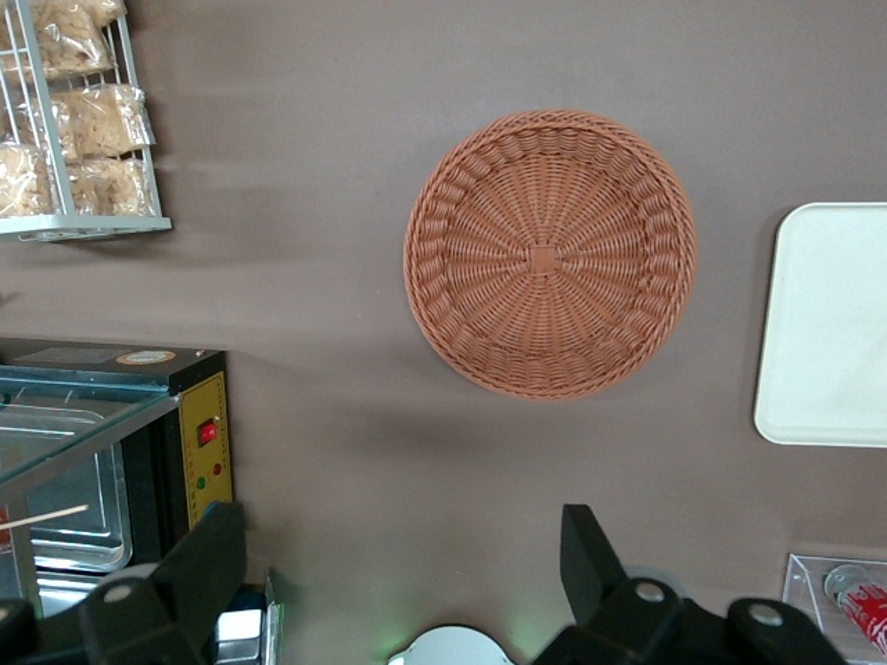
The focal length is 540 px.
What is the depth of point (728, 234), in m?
0.571
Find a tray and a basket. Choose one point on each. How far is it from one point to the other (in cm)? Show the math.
Tray: at (832, 333), depth: about 57.9 cm
Basket: at (550, 254), depth: about 58.5 cm
Offset across the image: about 31.7 cm
Depth offset = 58.5 - 57.9 = 0.6 cm
Distance = sqrt(offset across the image^2 + depth offset^2) = sqrt(31.7^2 + 0.6^2) = 31.7 cm
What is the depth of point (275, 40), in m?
0.582
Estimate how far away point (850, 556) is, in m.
0.631
